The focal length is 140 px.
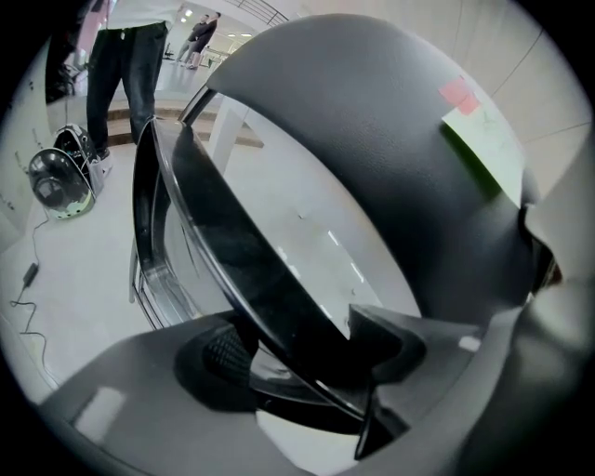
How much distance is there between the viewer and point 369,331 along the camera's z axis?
7.9 cm

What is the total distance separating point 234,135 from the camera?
0.274m

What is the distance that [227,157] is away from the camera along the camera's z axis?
1.055 feet

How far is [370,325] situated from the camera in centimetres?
7.9

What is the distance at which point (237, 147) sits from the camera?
130.1 cm

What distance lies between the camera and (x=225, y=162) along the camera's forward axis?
33.3 centimetres
